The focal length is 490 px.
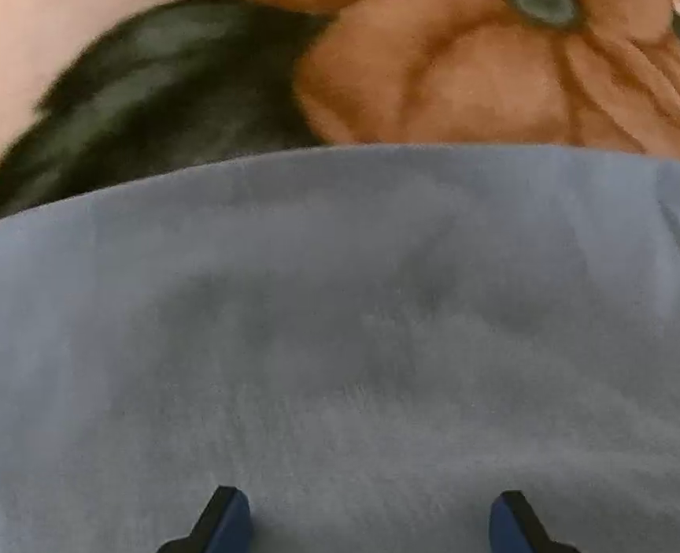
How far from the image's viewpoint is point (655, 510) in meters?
0.132

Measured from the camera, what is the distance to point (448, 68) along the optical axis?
0.821 feet

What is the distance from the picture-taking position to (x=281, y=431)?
0.459 feet

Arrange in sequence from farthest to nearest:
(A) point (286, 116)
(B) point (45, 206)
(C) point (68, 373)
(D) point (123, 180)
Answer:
(A) point (286, 116), (D) point (123, 180), (B) point (45, 206), (C) point (68, 373)

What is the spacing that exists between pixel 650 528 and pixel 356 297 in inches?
5.36

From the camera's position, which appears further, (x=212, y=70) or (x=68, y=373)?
(x=212, y=70)

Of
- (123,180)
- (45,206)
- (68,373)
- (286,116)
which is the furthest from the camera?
(286,116)

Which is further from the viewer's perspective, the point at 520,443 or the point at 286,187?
the point at 286,187

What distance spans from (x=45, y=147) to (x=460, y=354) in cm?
19.4

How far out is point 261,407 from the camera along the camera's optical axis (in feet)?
0.468

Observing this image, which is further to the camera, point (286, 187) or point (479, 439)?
point (286, 187)

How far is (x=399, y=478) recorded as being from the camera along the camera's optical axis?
136mm

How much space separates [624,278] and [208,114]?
0.200 meters

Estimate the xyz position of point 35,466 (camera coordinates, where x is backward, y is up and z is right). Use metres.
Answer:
(-0.123, -0.055, -0.099)

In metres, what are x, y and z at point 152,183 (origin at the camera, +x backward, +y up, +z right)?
(-0.169, 0.037, -0.070)

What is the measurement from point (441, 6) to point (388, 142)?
0.129 metres

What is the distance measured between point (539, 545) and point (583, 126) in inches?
9.88

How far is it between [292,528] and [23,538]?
0.299ft

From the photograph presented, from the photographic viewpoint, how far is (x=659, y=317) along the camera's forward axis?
0.189 m

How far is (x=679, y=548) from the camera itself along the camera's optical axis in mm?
120

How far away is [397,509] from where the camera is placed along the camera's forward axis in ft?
0.427

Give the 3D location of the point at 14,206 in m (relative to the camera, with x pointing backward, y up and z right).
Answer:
(-0.168, 0.036, -0.135)

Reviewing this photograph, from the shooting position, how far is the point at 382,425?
0.145m
